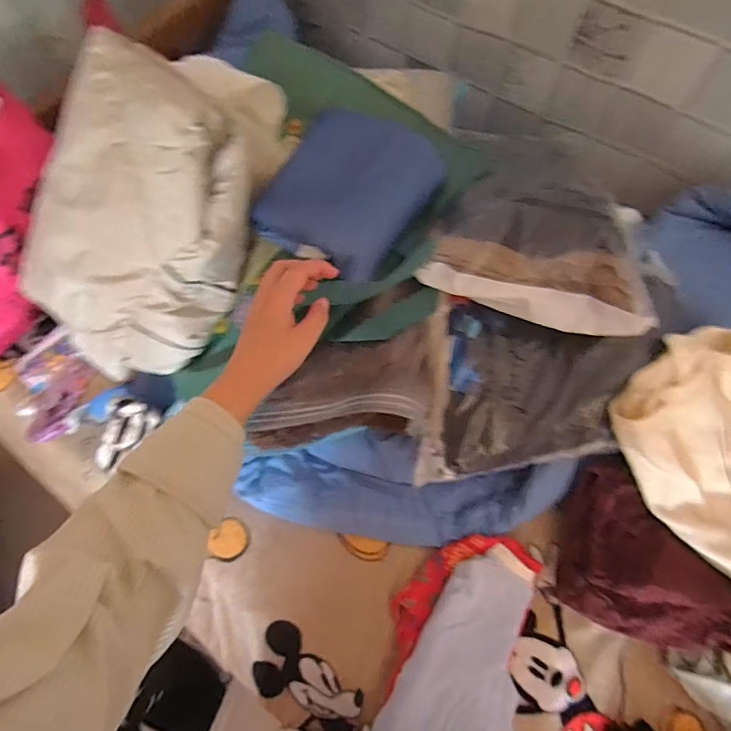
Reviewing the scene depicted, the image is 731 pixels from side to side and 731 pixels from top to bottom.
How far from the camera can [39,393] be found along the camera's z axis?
72.6 cm

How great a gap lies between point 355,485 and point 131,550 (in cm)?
39.0

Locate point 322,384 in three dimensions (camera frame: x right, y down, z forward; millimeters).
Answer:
(-46, 21, 502)

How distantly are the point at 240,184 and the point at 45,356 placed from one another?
487 millimetres

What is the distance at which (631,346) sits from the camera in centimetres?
55.1

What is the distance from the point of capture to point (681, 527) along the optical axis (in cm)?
55.9

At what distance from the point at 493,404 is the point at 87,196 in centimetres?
49.5

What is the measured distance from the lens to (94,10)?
25.34 inches

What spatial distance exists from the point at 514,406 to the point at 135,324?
0.443 meters

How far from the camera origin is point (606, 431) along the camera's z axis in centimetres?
56.0

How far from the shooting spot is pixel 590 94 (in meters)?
0.777

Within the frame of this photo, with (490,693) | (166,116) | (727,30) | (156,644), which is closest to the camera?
(156,644)

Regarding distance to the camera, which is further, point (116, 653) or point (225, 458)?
point (225, 458)

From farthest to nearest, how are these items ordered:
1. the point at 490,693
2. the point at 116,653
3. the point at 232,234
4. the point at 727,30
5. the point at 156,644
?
the point at 727,30
the point at 490,693
the point at 232,234
the point at 156,644
the point at 116,653

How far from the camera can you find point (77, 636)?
0.848 ft

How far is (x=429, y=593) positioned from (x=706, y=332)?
1.548 feet

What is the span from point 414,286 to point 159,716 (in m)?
0.994

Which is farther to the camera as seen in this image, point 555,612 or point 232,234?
point 555,612

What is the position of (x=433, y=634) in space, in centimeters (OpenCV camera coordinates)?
(8.5, 33.6, 58.1)

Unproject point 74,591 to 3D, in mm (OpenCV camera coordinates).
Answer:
(-168, 131, 269)

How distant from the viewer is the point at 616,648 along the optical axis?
0.595m

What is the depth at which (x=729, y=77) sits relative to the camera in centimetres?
64.8

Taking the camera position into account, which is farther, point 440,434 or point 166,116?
point 440,434
